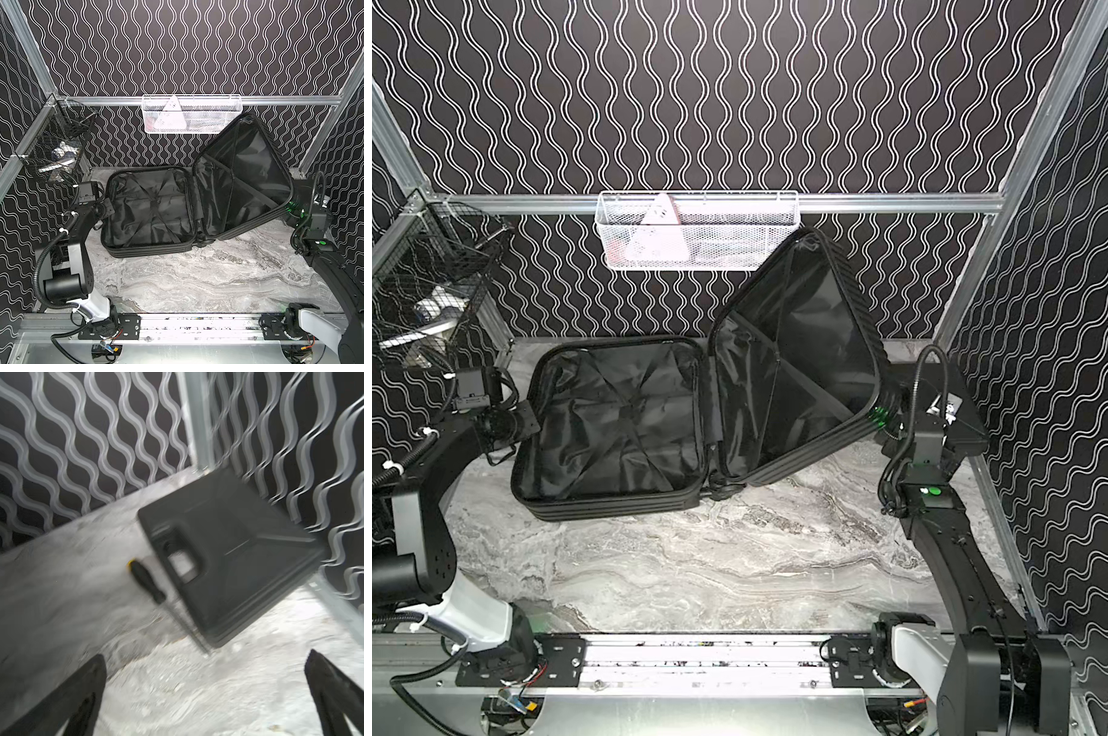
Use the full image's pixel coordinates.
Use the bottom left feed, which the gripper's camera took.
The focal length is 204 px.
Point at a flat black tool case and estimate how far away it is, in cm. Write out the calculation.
Position in the image: (229, 560)
Opposite edges: (171, 582), (289, 518)
Size in pixels = √((289 - 171)² + (582 - 518)²) = 134 px
True size ≈ 18.8 cm
Depth = focal length · true size / size in pixels = 204 · 18.8 / 134 = 28.6 cm
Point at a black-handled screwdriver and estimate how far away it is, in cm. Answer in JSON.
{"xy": [146, 578], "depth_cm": 31.5}
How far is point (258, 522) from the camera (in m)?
0.300
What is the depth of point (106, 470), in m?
0.446
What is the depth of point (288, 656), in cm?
24.9
